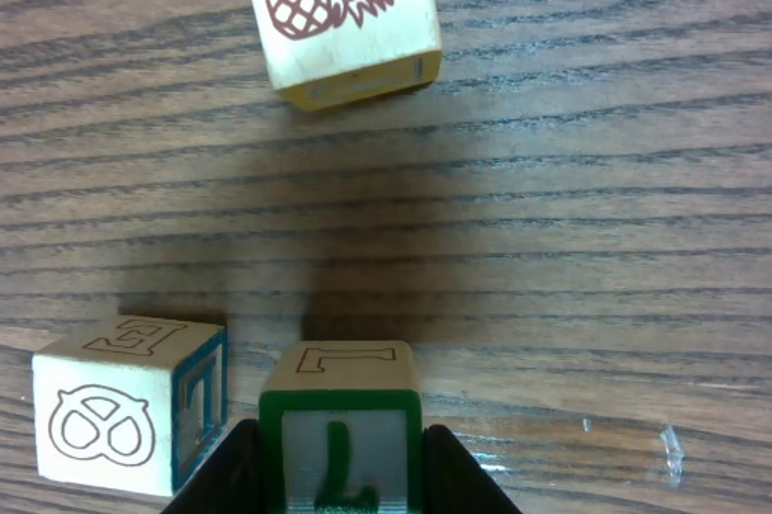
A caption banner slides in from one edge of the photo. From which edge, bottom or top, must it come to cover the white block at x=131, y=376 before the pineapple block at x=353, y=50? Bottom.
Numbering the items starting from the image's right edge, which gets number 1, the pineapple block at x=353, y=50 or the white block at x=131, y=376? The pineapple block.
If the white block at x=131, y=376 tows the green-marked block at x=340, y=409 behind it, which way is the pair heading in the image, left or right? Left.
